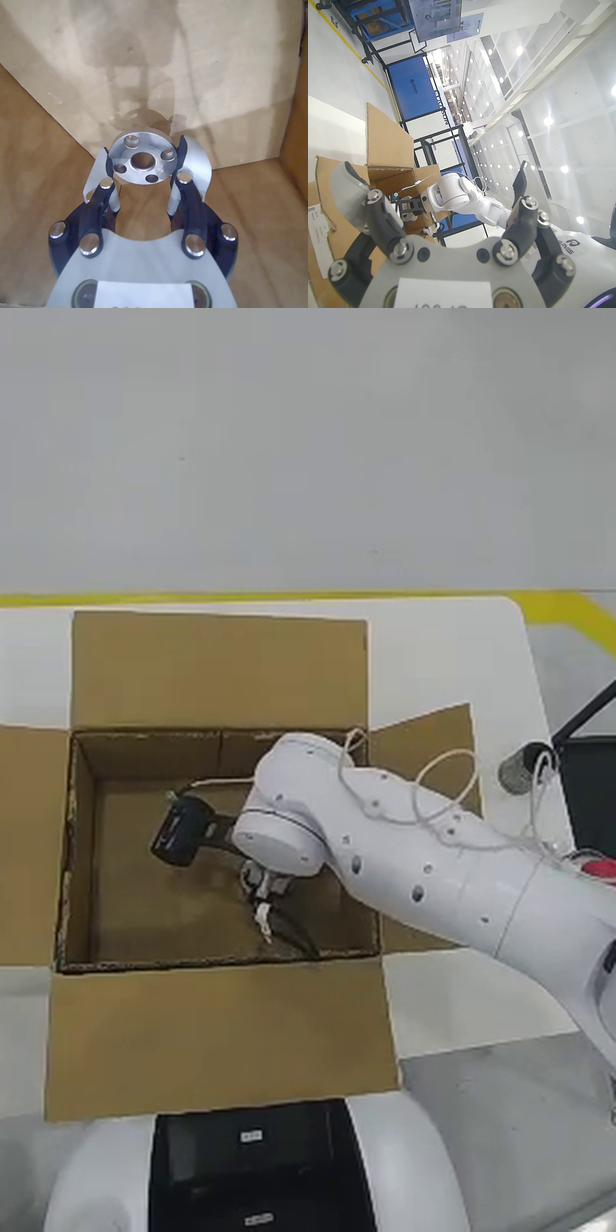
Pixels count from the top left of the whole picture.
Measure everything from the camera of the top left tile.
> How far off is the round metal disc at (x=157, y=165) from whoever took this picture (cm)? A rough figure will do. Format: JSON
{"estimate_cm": 11}
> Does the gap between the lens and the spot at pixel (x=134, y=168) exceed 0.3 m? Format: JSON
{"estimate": false}
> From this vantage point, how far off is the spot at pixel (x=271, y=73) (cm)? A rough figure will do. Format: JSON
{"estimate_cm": 10}
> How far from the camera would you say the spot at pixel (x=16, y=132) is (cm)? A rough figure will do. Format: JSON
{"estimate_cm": 11}
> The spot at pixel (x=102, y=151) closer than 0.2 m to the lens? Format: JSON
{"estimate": true}
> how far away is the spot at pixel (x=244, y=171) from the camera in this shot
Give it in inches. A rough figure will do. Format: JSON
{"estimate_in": 7}
